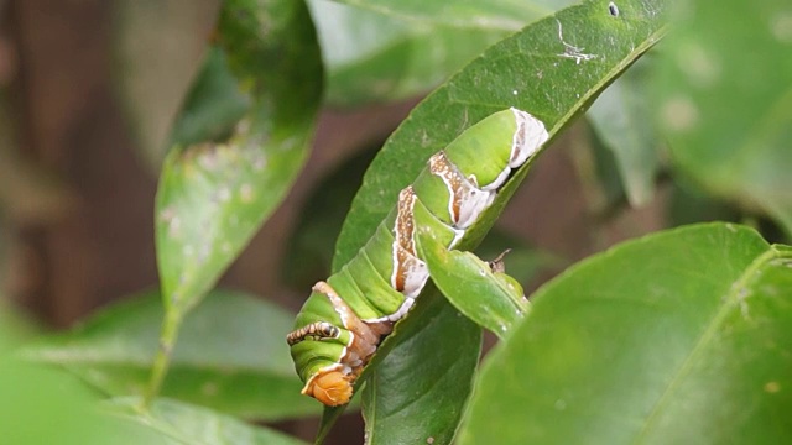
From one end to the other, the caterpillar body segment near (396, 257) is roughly 4.3 centimetres.
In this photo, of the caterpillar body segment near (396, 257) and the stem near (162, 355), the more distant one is the stem.
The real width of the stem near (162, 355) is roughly 0.2 centimetres.
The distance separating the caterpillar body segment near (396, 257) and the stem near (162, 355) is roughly 4.9 centimetres.
